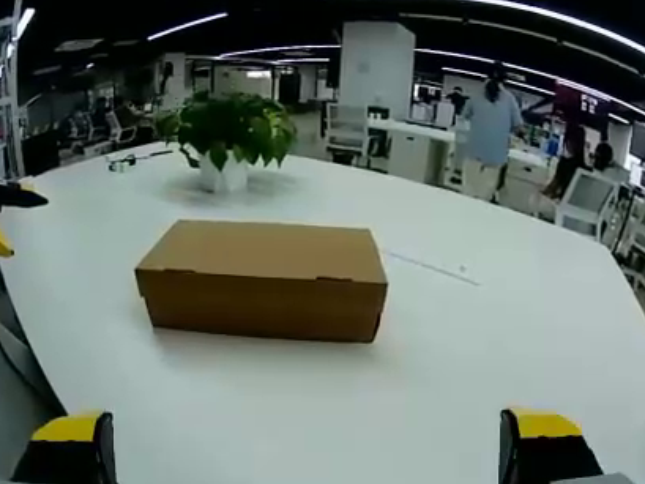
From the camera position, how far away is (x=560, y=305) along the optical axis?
1.658 feet

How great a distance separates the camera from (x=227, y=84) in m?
5.785

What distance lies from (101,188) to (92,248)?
0.531 metres

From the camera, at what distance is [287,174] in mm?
1120

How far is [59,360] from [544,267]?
91.7 cm

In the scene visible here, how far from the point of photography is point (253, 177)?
106.7 centimetres

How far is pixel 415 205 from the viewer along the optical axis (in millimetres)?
910

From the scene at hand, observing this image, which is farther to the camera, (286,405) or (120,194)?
(120,194)

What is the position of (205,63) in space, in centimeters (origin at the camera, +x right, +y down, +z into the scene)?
(-222.6, -356.5, 559.9)

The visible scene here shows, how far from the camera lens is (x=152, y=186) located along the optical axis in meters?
0.973

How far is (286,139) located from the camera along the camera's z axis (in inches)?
36.95

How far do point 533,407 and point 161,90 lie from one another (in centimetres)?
712.1

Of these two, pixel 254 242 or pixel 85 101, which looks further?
pixel 85 101

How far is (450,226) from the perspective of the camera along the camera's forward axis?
0.797 metres

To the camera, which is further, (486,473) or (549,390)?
(549,390)

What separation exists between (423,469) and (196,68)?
6.986 m

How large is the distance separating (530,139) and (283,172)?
513.4cm

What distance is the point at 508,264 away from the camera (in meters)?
0.634

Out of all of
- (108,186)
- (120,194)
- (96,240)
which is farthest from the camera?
(108,186)

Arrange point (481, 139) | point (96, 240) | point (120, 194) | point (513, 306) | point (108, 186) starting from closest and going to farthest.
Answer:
point (513, 306)
point (96, 240)
point (120, 194)
point (108, 186)
point (481, 139)

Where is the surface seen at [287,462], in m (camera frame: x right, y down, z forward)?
(-0.029, 0.196, 0.248)

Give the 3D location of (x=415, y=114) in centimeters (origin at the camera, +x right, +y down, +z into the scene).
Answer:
(163.7, -225.9, 539.6)

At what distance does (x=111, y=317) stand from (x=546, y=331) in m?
0.668
